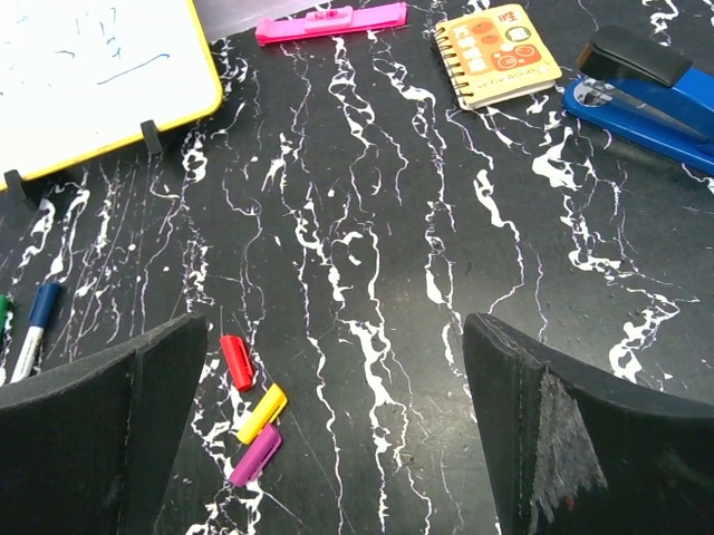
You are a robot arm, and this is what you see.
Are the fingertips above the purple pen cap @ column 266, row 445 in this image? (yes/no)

Yes

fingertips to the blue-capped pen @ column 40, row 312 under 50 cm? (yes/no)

Yes

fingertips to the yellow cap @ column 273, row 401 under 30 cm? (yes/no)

Yes

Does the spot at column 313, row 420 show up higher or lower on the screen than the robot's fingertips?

Lower

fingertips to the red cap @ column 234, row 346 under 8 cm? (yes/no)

No

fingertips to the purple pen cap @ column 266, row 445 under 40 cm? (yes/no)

Yes

